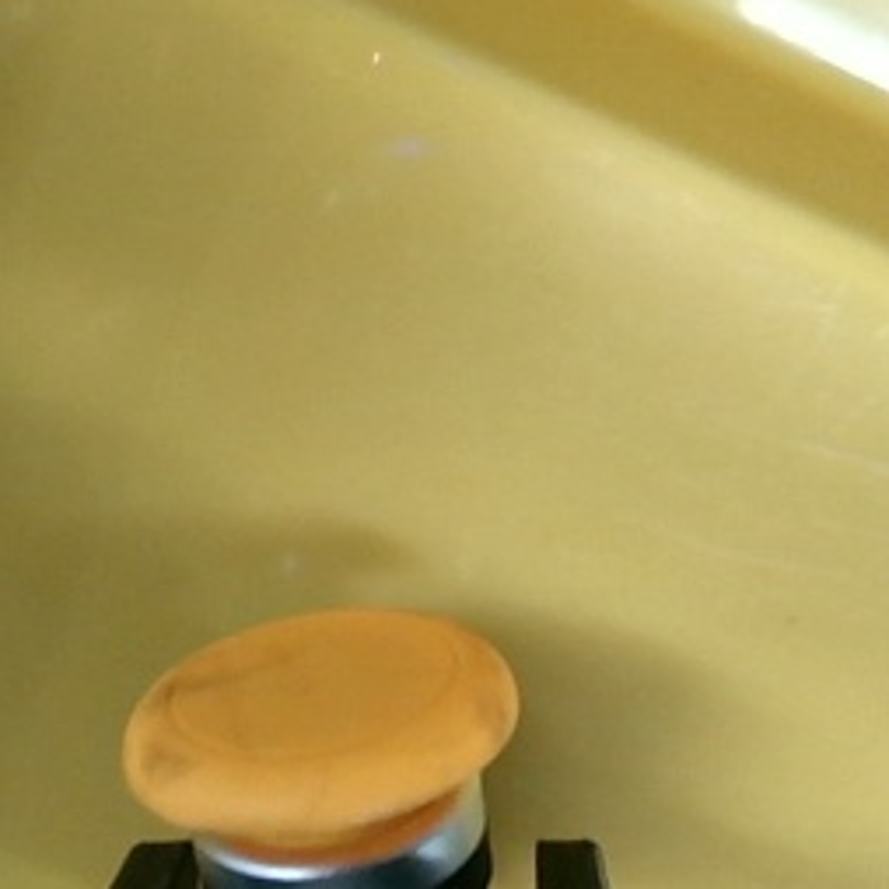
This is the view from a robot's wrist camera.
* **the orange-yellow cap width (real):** 37 mm
